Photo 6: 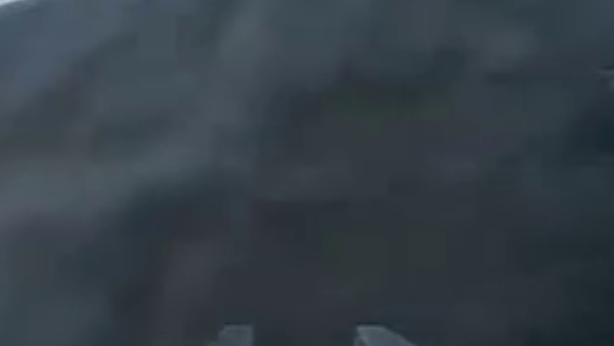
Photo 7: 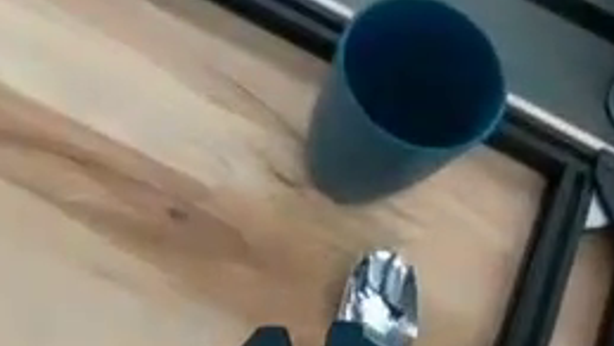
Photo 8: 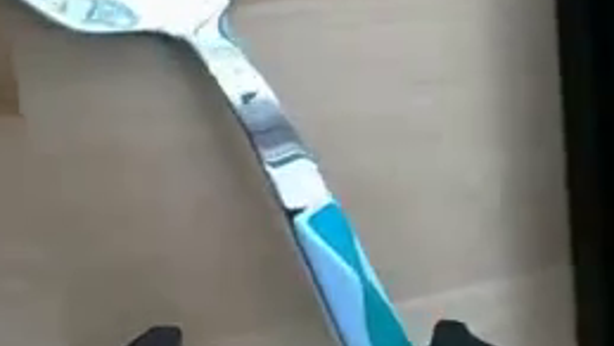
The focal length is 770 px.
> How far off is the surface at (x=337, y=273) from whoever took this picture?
10.8 centimetres or so.
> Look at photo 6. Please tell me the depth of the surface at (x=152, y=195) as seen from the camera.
I'd estimate 19.0 centimetres.
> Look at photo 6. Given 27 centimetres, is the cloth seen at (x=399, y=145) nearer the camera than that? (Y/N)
Y.
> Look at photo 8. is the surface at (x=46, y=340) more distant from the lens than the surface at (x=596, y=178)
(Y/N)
N.
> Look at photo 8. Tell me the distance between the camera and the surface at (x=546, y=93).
13.0 centimetres.
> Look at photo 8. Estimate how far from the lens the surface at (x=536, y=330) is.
The camera is 13.3 centimetres from the surface at (x=536, y=330).
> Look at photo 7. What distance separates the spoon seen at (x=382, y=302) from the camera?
That's 40.5 centimetres.
